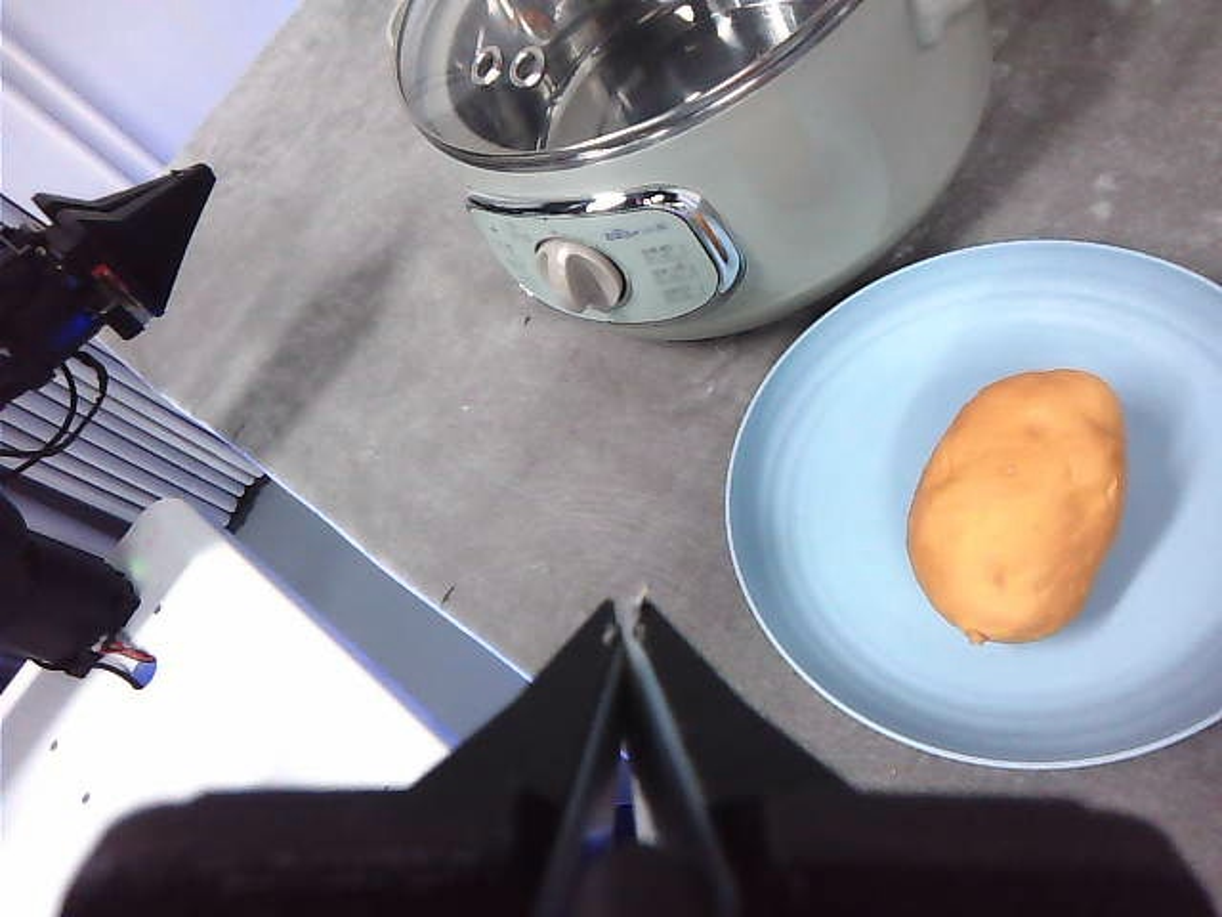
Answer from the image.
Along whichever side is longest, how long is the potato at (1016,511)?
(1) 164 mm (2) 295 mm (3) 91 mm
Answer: 3
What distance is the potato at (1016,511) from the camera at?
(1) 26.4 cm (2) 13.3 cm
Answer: 1
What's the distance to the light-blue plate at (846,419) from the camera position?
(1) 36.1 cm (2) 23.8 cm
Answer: 1
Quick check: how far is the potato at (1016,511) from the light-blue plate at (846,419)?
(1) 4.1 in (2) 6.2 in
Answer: 1
